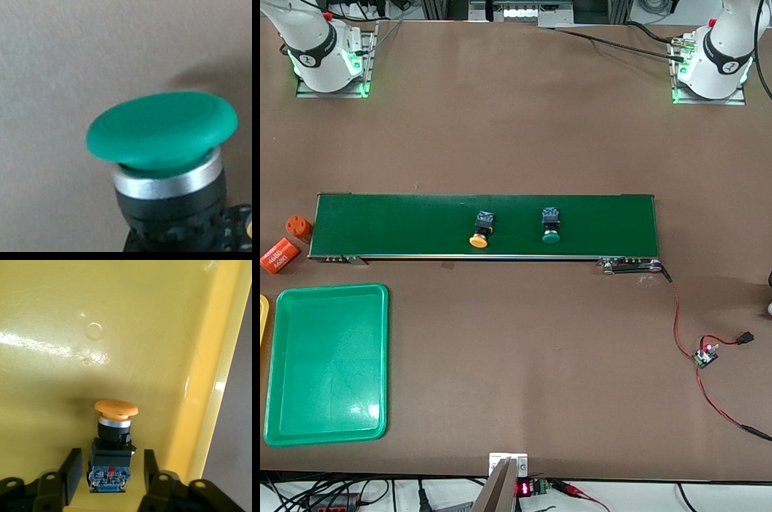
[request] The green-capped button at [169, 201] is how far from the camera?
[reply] 12.4 cm
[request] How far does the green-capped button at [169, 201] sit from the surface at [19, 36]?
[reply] 7.6 cm
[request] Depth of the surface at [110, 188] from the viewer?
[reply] 17.6 cm
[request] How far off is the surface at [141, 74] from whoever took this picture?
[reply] 15.8 cm
